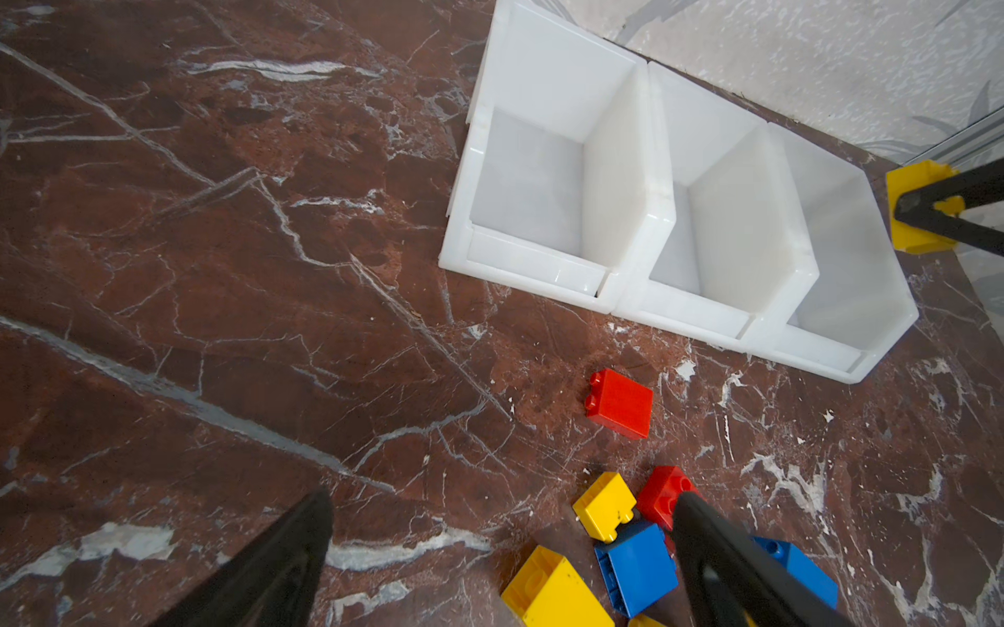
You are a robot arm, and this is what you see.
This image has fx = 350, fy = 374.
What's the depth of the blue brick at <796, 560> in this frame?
It's roughly 21.8 cm from the lens.
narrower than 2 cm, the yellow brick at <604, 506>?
no
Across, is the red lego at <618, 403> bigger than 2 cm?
yes
